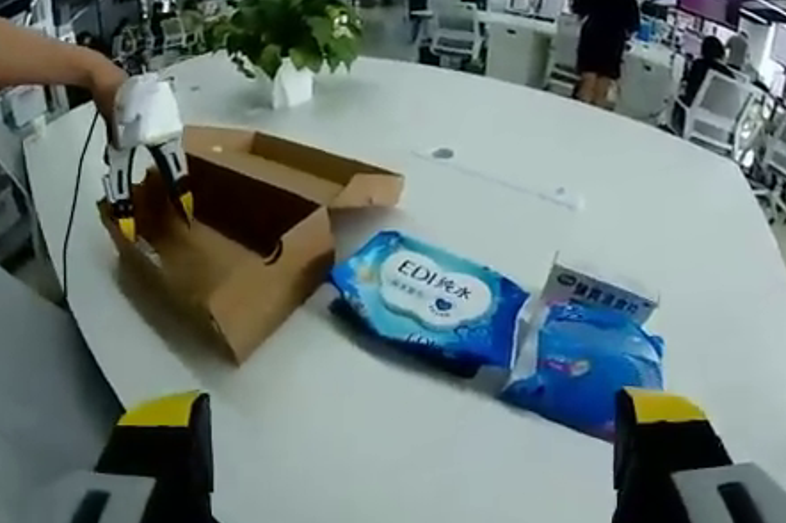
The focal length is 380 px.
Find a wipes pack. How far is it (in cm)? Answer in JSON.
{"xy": [424, 297], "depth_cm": 33.8}
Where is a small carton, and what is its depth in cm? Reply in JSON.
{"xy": [242, 297], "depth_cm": 28.6}
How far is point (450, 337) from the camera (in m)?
0.307
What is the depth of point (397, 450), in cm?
25.6
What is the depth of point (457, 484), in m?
0.233
